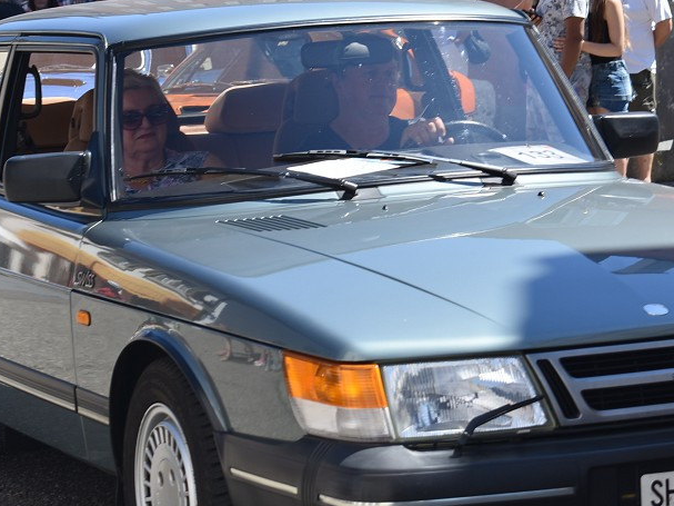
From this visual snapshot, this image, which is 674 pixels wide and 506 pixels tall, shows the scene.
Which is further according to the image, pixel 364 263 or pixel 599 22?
pixel 599 22

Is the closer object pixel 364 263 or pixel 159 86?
pixel 364 263

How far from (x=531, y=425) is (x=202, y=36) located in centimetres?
207

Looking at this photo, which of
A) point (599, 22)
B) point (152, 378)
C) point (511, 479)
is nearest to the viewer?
point (511, 479)

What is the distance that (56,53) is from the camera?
583 centimetres

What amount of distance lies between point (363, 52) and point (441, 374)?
1803 millimetres

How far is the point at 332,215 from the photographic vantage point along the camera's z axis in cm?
489

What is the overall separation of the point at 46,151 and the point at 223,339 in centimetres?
225

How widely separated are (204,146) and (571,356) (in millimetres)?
1750

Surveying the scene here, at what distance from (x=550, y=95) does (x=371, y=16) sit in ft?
2.04

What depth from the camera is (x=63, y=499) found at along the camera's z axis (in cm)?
603

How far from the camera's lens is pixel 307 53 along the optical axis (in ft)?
17.9

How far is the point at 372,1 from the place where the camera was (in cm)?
574

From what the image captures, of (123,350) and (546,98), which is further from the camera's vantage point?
(546,98)

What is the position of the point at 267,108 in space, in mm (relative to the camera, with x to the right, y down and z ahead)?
(-209, -431, 5350)

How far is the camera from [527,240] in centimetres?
449

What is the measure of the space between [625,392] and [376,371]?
564 mm

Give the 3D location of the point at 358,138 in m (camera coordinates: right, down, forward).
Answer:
(0.06, -0.34, 5.30)

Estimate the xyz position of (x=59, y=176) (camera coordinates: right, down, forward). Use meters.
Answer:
(-0.78, -0.22, 5.08)

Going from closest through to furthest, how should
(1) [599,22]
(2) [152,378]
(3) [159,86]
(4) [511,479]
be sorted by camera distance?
(4) [511,479]
(2) [152,378]
(3) [159,86]
(1) [599,22]

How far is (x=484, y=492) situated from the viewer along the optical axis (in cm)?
379

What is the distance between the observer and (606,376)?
3.92m

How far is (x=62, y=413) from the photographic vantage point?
204 inches
